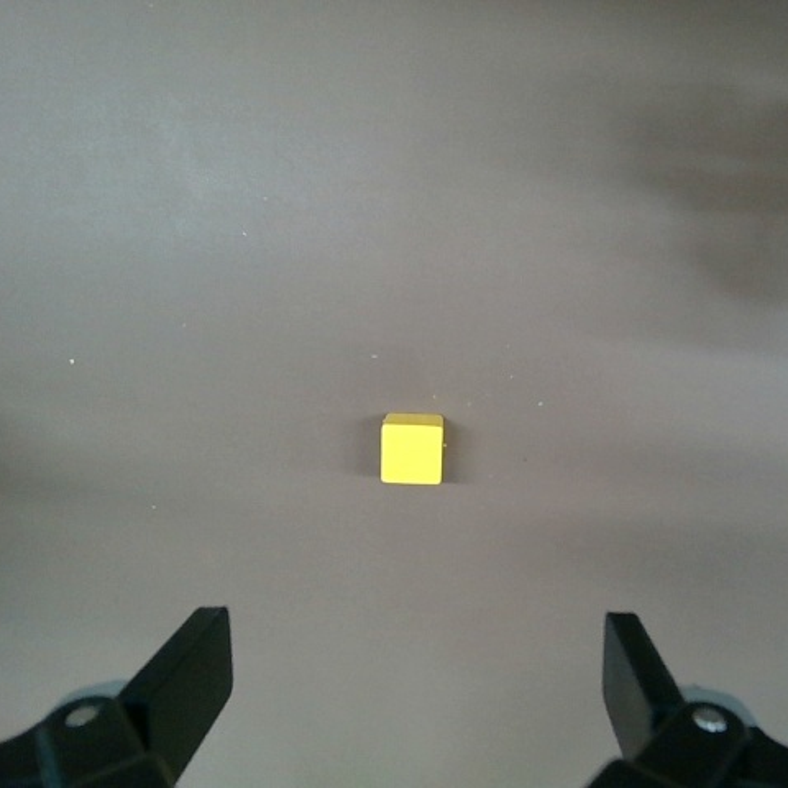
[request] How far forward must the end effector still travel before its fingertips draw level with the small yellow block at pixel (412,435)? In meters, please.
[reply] 0.355 meters
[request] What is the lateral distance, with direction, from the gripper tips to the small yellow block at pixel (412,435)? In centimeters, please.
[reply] left by 2.9 centimeters
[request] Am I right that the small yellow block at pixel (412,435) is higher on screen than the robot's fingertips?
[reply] yes
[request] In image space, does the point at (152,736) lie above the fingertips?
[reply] no
